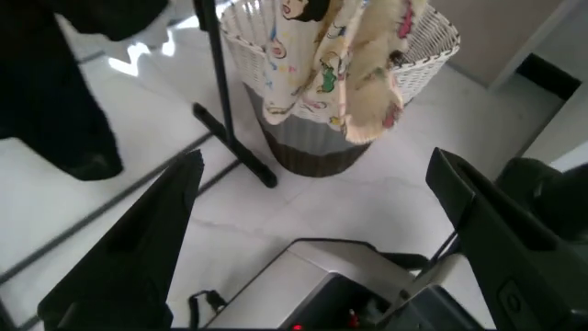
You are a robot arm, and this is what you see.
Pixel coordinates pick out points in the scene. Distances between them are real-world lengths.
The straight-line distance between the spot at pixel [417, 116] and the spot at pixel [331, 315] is 80.9 centimetres.
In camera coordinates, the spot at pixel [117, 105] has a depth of 101.1 centimetres.
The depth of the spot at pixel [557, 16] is 98.1 centimetres.
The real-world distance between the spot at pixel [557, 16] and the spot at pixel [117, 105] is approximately 151.2 centimetres.
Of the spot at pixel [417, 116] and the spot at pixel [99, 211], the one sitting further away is the spot at pixel [417, 116].
